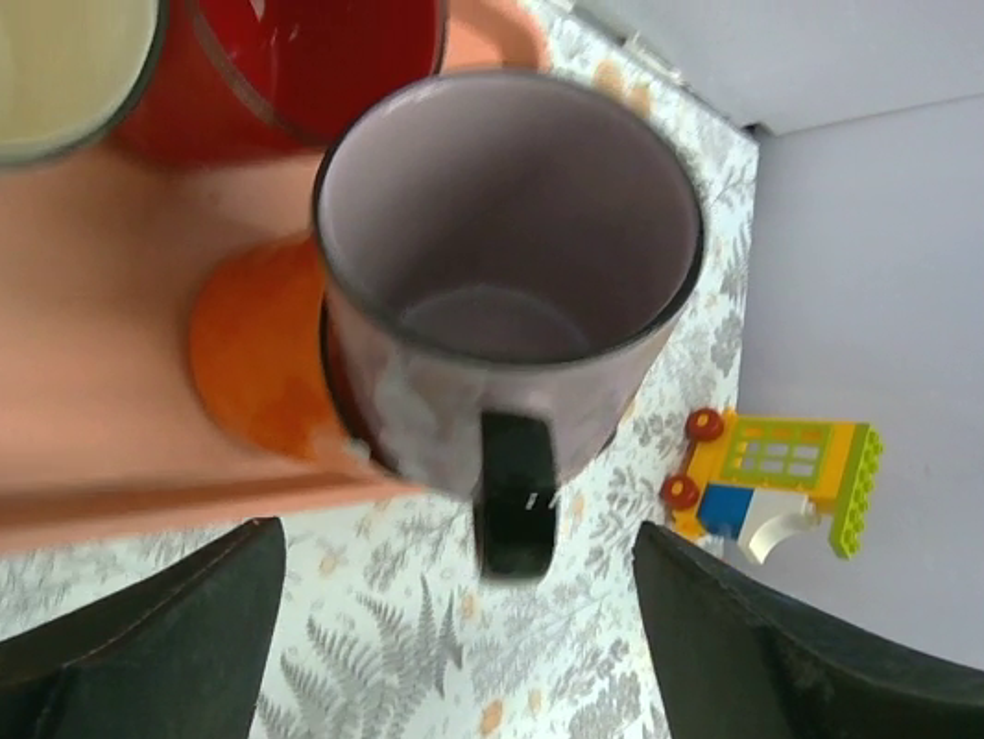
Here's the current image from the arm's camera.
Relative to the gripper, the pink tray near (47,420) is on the left.
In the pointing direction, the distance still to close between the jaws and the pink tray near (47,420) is 2.7 inches.
